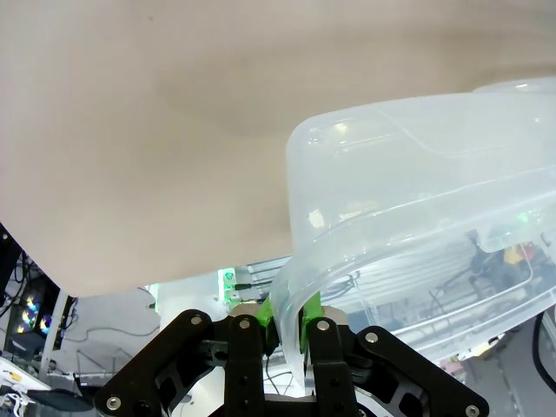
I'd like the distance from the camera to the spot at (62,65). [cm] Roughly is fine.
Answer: About 23 centimetres.
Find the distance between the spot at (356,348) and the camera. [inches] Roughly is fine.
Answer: 4 inches or so.
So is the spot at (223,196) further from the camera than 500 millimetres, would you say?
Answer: no
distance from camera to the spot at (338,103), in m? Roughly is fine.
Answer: About 0.30 metres from the camera.
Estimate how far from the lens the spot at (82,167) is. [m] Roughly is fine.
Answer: Roughly 0.30 metres.
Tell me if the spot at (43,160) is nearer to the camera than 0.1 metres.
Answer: no
